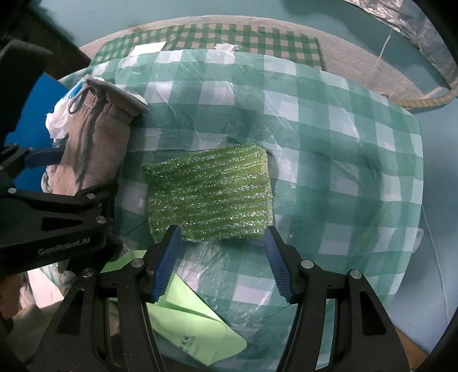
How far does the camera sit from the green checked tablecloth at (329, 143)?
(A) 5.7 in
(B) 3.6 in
A
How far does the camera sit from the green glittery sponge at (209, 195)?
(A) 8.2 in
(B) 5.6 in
B
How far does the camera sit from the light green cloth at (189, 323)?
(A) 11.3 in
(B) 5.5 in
B
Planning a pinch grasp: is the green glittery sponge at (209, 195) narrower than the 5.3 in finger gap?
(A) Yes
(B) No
A
